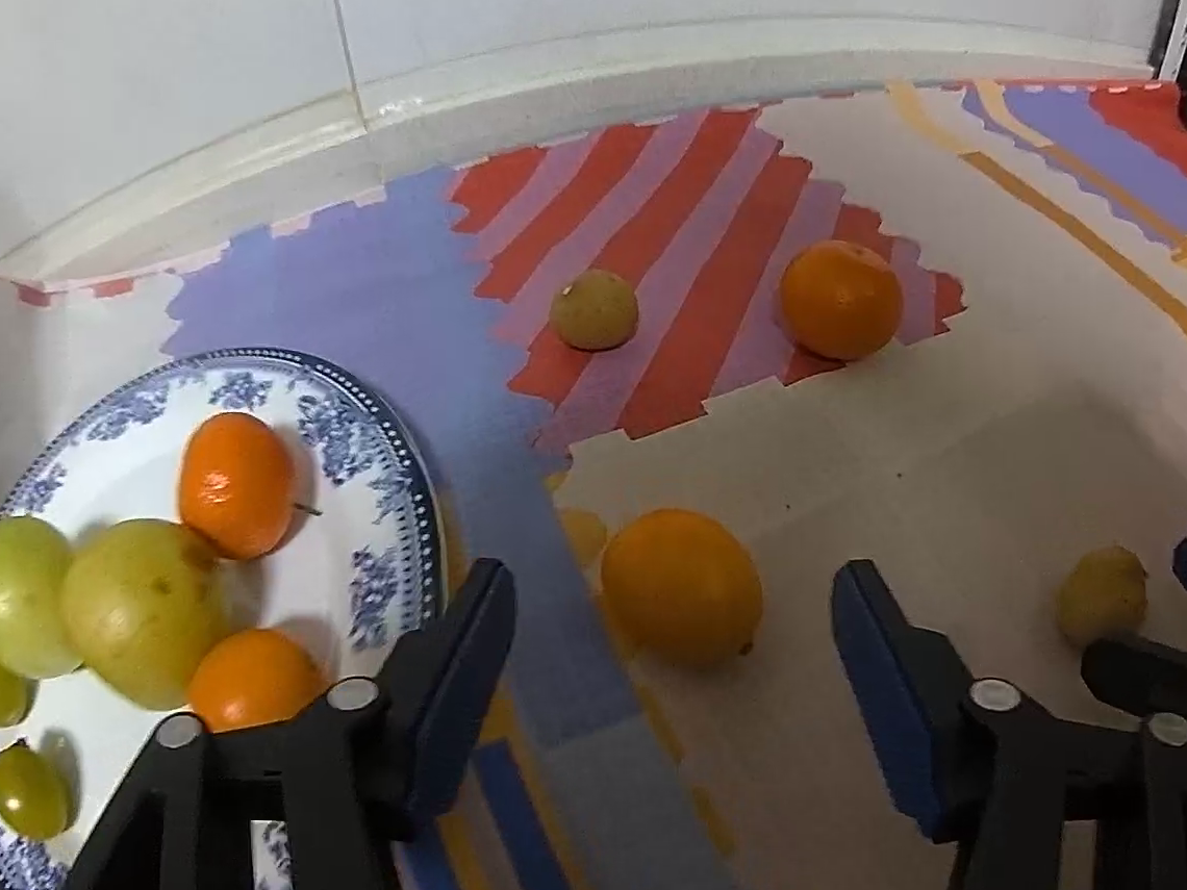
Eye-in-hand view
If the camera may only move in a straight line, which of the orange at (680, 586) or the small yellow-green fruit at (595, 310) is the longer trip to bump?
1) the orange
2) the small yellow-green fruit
2
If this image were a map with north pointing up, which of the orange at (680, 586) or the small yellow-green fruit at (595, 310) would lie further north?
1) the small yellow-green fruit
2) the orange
1
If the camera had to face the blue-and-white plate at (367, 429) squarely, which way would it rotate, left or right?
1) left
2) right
1
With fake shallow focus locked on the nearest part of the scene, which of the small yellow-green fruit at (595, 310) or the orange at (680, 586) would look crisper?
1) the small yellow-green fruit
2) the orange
2
